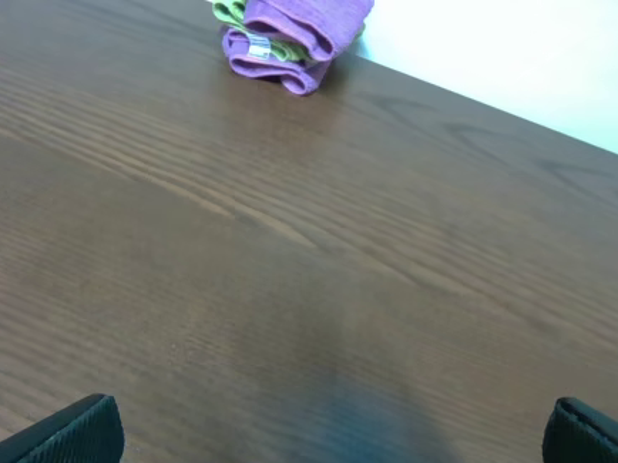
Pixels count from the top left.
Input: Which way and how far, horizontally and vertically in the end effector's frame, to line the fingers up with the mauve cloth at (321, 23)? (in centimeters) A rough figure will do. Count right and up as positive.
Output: -1, 8
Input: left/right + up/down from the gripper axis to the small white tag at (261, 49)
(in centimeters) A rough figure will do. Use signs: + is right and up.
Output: -7, 6
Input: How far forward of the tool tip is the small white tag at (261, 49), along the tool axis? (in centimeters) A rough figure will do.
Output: 41
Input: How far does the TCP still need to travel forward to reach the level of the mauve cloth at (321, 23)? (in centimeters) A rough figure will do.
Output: 39
